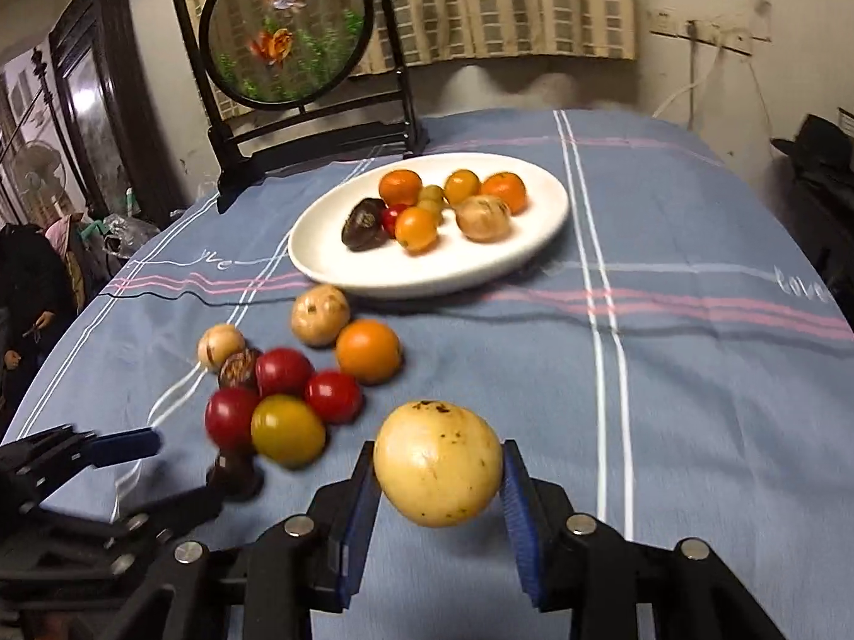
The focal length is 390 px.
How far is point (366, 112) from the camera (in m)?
1.07
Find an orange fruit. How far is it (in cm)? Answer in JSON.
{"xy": [368, 350], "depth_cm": 22.2}
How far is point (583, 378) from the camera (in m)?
0.21
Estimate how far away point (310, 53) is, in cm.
42.7
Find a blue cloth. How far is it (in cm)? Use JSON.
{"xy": [669, 364], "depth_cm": 20.0}
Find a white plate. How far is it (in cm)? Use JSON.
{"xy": [322, 219], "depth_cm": 37.3}
